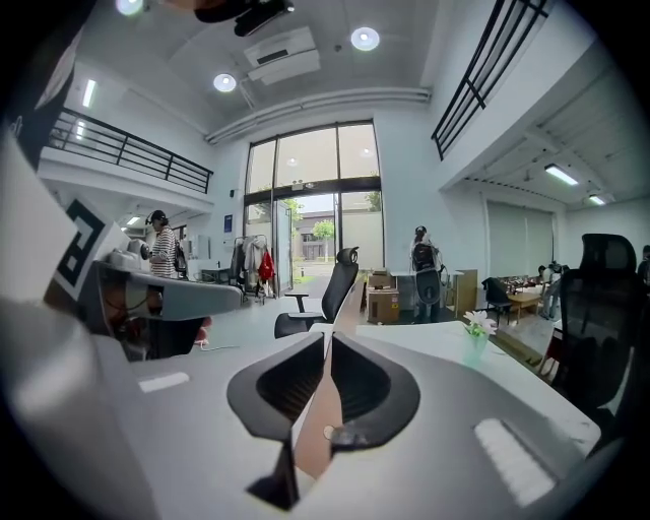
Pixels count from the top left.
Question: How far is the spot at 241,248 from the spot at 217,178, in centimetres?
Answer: The distance is about 235.9 centimetres.

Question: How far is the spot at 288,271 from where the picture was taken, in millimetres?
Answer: The camera is 3858 millimetres from the spot at 288,271.

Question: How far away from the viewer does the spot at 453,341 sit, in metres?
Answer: The spot at 453,341 sits about 0.407 metres away.

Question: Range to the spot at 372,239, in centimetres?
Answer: Depth: 310.1 centimetres.

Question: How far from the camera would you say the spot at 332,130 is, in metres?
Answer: The spot at 332,130 sits about 3.134 metres away.

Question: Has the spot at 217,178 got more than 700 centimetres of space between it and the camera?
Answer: no

